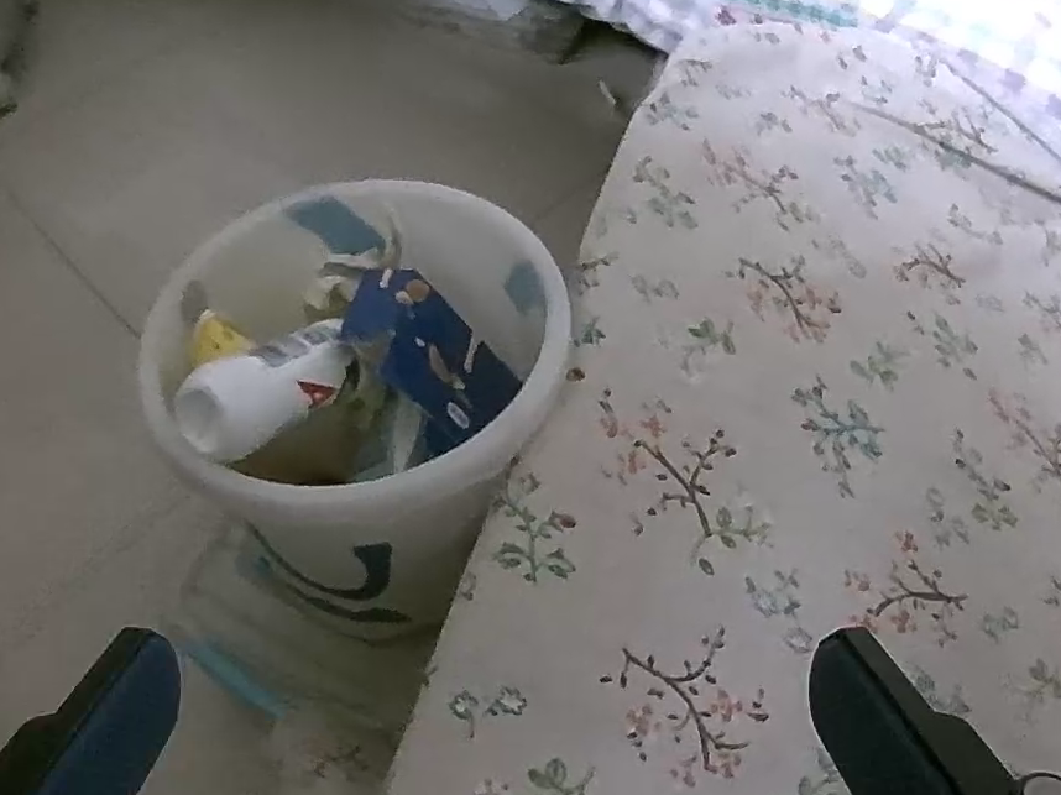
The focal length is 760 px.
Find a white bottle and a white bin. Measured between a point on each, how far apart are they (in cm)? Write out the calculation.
White bottle: pixel (244, 401), depth ~ 26.6 cm
White bin: pixel (374, 556), depth ~ 31.5 cm
Offset in the image plane ~ 7.6 cm
Depth offset = 31.5 - 26.6 = 4.9 cm
Distance = sqrt(offset in the image plane**2 + depth offset**2) = sqrt(7.6**2 + 4.9**2) = 9.0 cm
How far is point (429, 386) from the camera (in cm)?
32.7
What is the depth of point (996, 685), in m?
0.248
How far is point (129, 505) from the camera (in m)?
0.569
